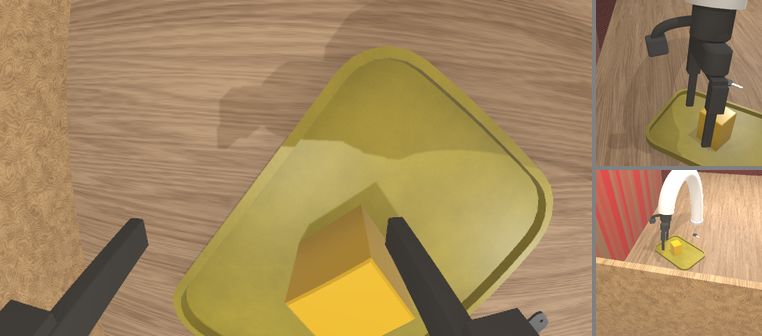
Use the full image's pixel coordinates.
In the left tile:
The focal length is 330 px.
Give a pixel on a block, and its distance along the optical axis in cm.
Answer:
[347,284], 15.4 cm

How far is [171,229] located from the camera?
0.24 meters

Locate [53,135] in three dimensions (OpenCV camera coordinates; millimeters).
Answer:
(-434, -49, 482)

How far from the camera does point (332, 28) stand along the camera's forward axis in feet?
0.64

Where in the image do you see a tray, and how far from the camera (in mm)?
(386, 171), 210 mm

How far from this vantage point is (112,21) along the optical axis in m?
0.21

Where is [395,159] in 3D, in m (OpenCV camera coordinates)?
(0.064, -0.005, 0.208)

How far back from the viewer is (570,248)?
0.21 metres

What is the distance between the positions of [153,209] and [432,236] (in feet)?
0.69

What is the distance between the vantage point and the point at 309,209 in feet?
0.73

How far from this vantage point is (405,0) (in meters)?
0.18

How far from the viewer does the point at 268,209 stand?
0.23 metres

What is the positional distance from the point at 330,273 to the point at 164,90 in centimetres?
16.3

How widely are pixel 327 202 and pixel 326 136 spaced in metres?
0.04

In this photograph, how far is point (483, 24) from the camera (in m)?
0.18
